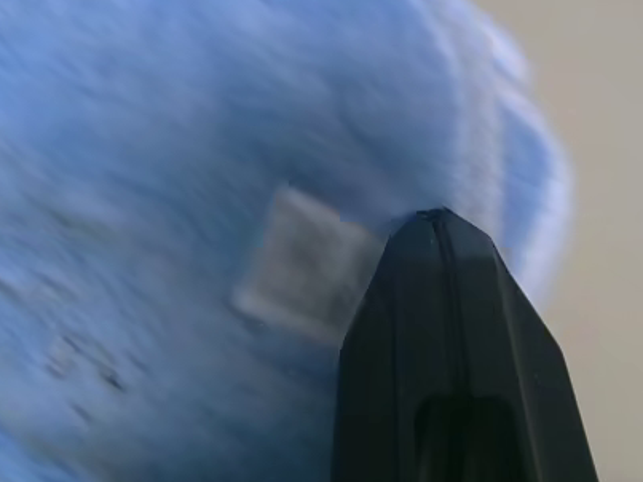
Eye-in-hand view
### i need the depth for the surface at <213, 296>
13.4 cm.

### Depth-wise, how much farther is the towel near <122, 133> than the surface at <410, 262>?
4.2 cm.

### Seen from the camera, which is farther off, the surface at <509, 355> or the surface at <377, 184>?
The surface at <377, 184>.

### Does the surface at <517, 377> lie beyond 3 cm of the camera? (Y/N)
Y.

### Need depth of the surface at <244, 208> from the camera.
13.6 cm.

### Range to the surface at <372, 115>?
13.1 cm.

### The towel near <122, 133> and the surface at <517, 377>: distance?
10.4 cm.

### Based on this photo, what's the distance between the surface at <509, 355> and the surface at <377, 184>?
5.4 cm.

